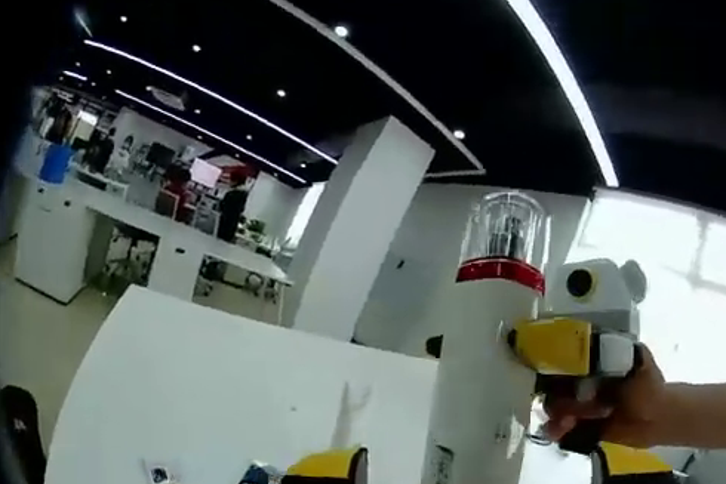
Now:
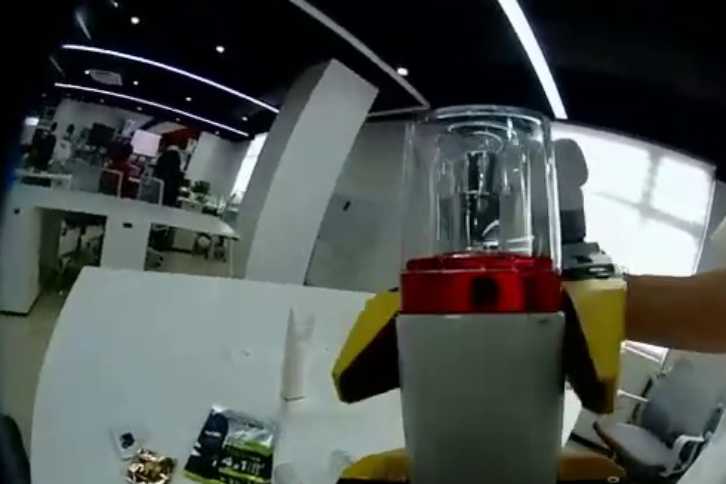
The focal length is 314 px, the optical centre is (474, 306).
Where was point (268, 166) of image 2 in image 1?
[326, 215]
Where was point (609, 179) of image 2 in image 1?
[660, 249]
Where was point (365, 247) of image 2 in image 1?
[416, 308]
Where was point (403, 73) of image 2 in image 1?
[460, 136]
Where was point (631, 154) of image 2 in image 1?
[681, 221]
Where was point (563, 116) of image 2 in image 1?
[615, 183]
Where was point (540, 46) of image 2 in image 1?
[592, 113]
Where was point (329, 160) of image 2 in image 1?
[386, 218]
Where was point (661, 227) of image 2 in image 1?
[710, 295]
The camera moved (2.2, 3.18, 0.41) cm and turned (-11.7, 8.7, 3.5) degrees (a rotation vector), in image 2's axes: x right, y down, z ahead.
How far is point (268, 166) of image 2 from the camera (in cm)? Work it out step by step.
Match in image 1: (326, 215)
Lens distortion: too large to triangulate
Depth ≈ 217.9 cm
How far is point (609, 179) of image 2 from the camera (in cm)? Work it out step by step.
Match in image 1: (660, 249)
Lens distortion: too large to triangulate
Depth ≈ 241.0 cm
